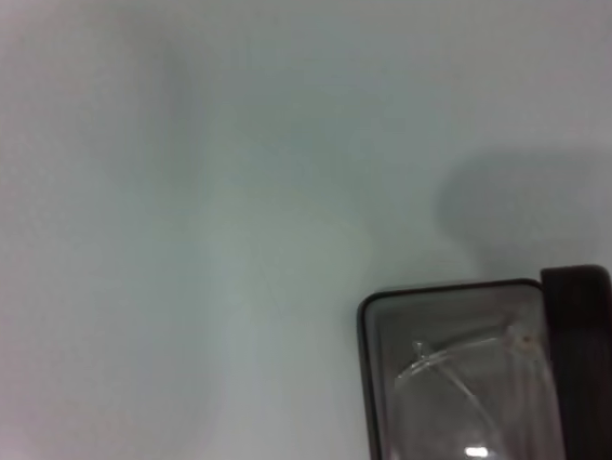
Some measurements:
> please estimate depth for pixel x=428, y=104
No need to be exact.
0.26 m
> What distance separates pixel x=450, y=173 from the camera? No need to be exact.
0.25 m
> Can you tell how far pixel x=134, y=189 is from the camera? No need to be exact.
0.25 m
